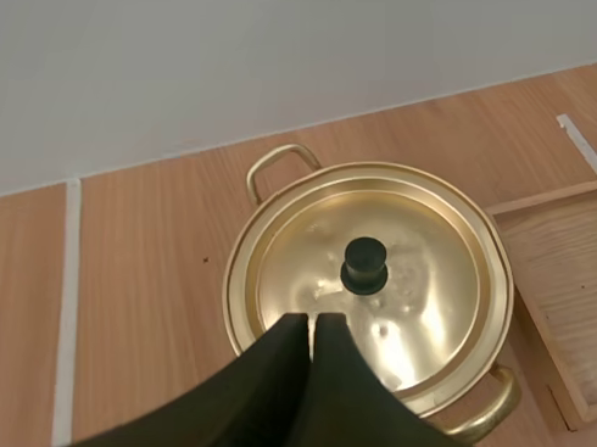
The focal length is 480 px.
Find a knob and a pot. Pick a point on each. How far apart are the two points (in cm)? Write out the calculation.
Knob: at (364, 264), depth ≈ 25.7 cm
Pot: at (369, 328), depth ≈ 26.3 cm
Offset across the image ≈ 3.6 cm
Depth offset = 26.3 − 25.7 = 0.6 cm
Distance = √(offset across the image² + depth offset²) = √(3.6² + 0.6²) = 3.6 cm
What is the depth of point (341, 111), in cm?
44.9
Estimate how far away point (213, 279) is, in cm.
36.4
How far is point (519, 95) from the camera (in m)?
0.468
